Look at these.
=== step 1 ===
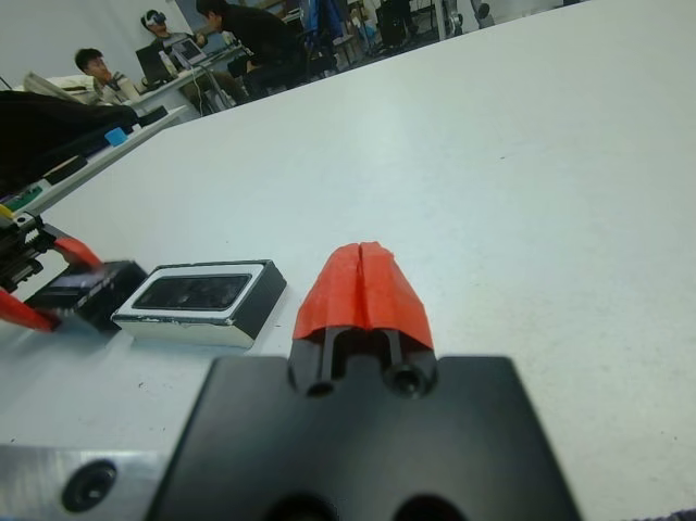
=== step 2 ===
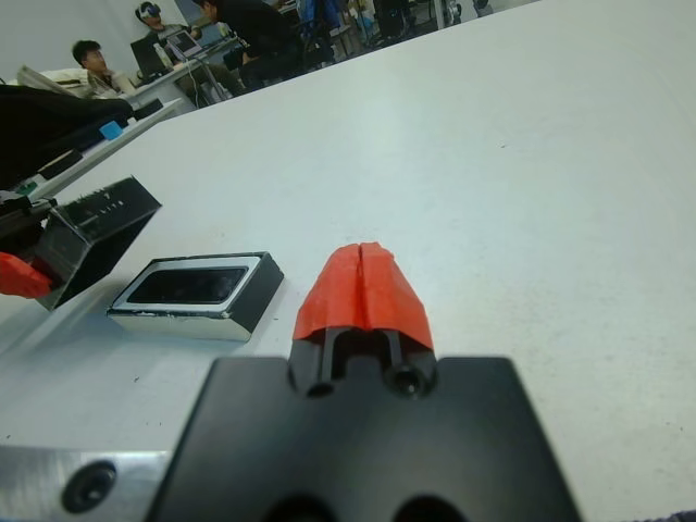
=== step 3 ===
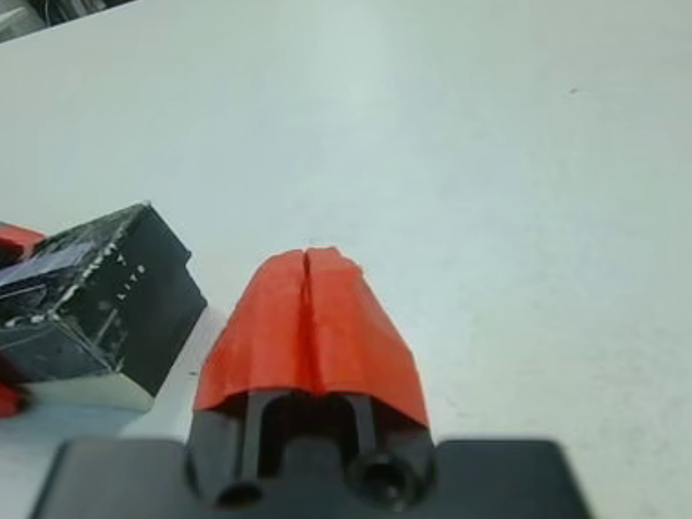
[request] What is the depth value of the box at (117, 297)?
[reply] 157 millimeters
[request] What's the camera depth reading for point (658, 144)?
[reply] 183 millimeters
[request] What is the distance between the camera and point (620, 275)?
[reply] 145 millimeters
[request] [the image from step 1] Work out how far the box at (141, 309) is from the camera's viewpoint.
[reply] 199 millimeters
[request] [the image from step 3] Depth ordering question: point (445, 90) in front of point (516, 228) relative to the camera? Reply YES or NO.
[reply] NO
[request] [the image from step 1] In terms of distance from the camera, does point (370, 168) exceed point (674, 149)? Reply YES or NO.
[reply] YES
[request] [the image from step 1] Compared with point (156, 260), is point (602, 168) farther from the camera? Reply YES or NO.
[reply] NO
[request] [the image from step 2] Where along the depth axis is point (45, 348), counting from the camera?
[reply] 238 millimeters
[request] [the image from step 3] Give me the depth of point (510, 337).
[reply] 140 millimeters
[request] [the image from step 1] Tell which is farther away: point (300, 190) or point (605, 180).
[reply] Point (300, 190)
